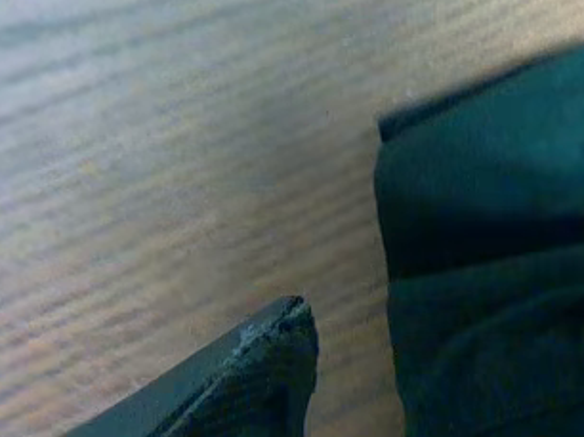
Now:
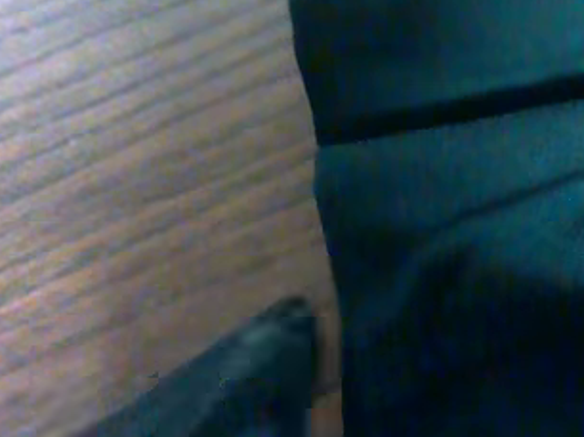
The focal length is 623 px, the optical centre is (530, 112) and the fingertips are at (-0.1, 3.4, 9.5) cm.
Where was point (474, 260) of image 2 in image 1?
[481, 352]
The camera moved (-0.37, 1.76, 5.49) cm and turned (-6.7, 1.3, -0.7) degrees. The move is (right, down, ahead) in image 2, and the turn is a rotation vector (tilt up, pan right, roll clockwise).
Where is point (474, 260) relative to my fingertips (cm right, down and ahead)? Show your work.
In image 1: (481, 352)
Lens distortion: too large to triangulate
Estimated depth ~ 9.3 cm
Right of the camera = (x - centre x) * depth / focal length = (474 - 530) * 9.3 / 623 = -0.8 cm
Down from the camera = (y - centre y) * depth / focal length = (260 - 112) * 9.3 / 623 = 2.2 cm
Offset = (right, down, depth) - fingertips = (-0.8, 2.2, 9.3) - (-0.1, 3.4, 9.5) = (-0.7, -1.2, -0.2) cm
Between the fingers? maybe
